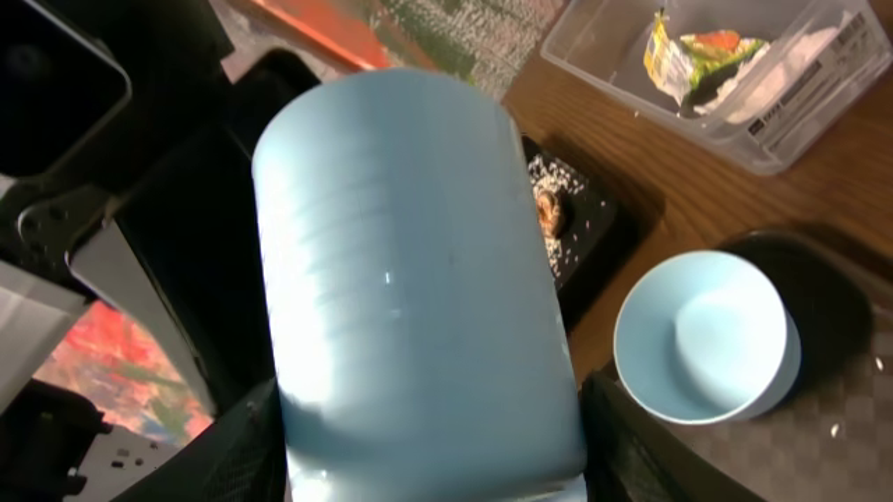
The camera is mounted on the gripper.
Estimate the straight-line distance from the gripper tips to the light-blue cup at pixel (x=705, y=333). I need it in cm. No need to be exact. Write numbers in words.
thirty-two centimetres
